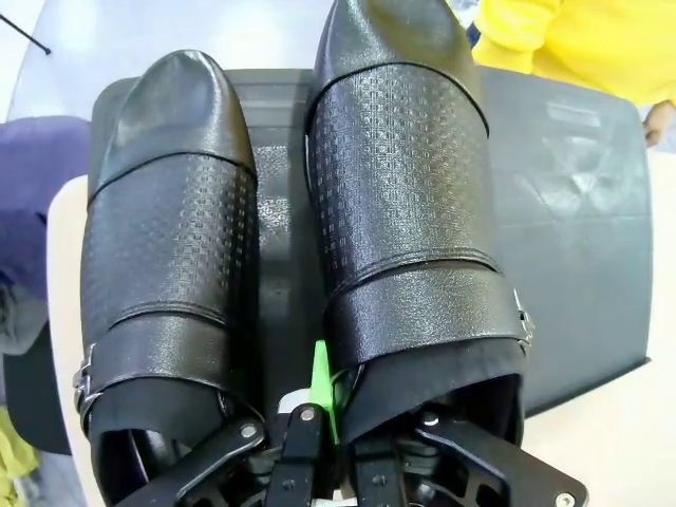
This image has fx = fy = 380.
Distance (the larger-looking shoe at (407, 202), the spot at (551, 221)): 182 millimeters
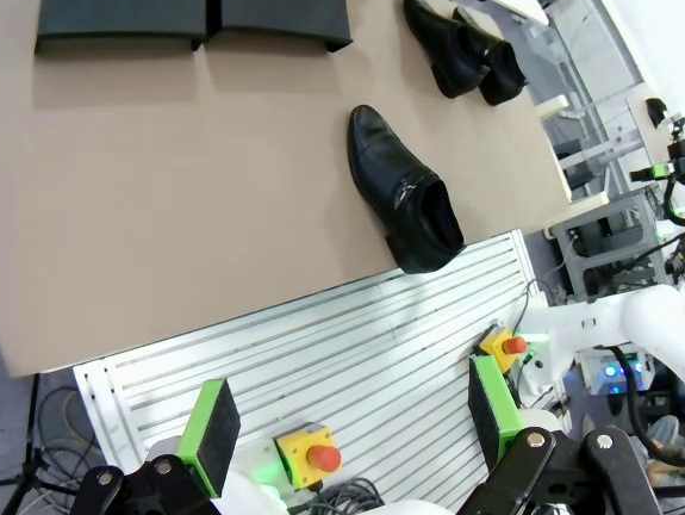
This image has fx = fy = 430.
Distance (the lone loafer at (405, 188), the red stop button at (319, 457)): 389 millimeters
